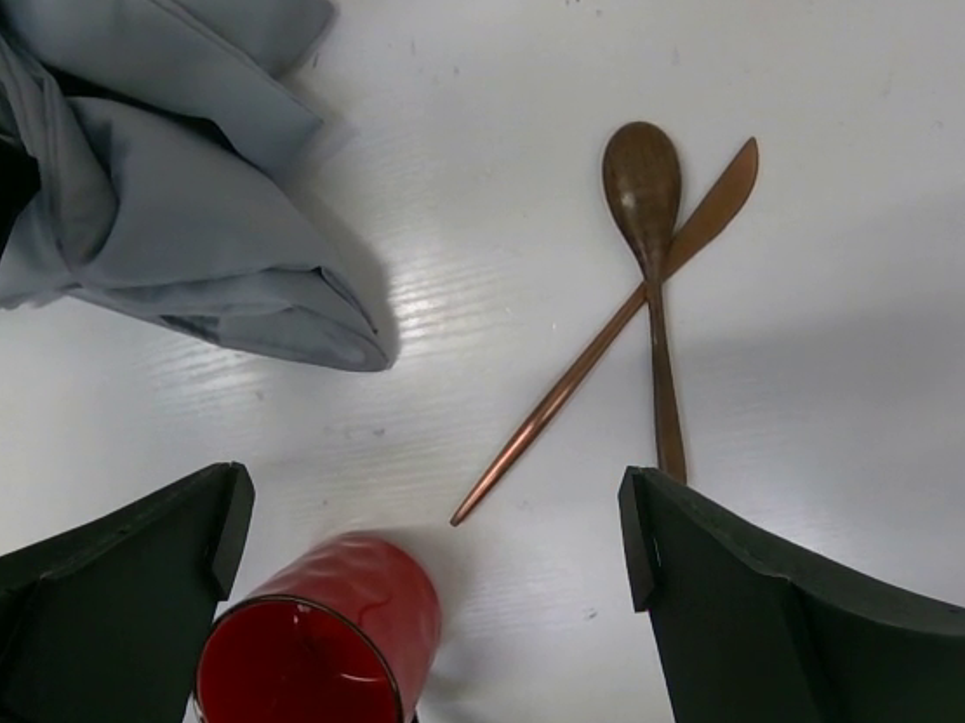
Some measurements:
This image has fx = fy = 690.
[request] Which is closer to the gripper's fingertips, the mug at pixel (313,668) or the wooden spoon at pixel (642,181)?
[reply] the wooden spoon
[request] What's the forward offset of the copper utensil at pixel (727,198) from the fingertips along the tool axis? Roughly is fine.
[reply] 0.17 meters
[request] how far left-right is the copper utensil at pixel (727,198) relative to the hand
Roughly is fine.
[reply] right: 0.12 meters
